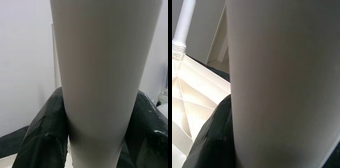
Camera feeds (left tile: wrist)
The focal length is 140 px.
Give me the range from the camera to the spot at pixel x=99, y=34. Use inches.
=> ~2.2 in.
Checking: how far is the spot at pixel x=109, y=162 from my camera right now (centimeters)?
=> ~7.7 cm.
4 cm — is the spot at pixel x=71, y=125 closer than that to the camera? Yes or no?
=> No.
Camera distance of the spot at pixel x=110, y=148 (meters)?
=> ~0.069 m.
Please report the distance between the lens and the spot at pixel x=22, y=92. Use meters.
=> ~0.495 m.
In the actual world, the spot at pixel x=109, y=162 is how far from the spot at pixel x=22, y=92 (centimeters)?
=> ~47.6 cm.
